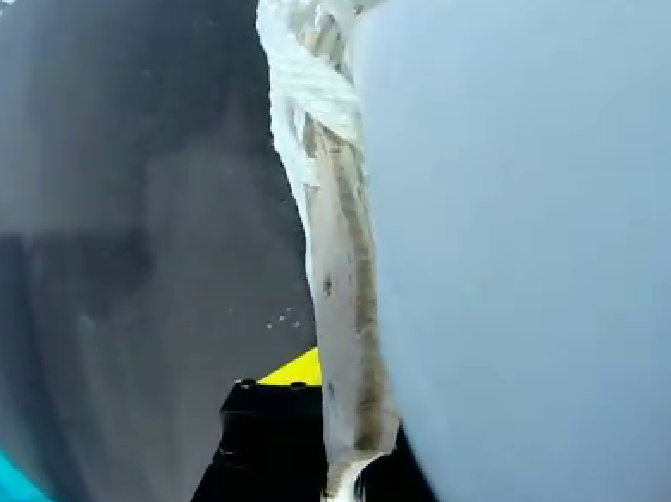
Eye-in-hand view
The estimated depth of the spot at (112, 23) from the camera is 19.0 centimetres.
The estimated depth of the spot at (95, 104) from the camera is 19.6 centimetres.
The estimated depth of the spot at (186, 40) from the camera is 17.5 centimetres.
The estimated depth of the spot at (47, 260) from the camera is 21.9 centimetres.
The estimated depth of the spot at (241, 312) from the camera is 17.7 centimetres.
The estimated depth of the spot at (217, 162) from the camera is 17.4 centimetres.
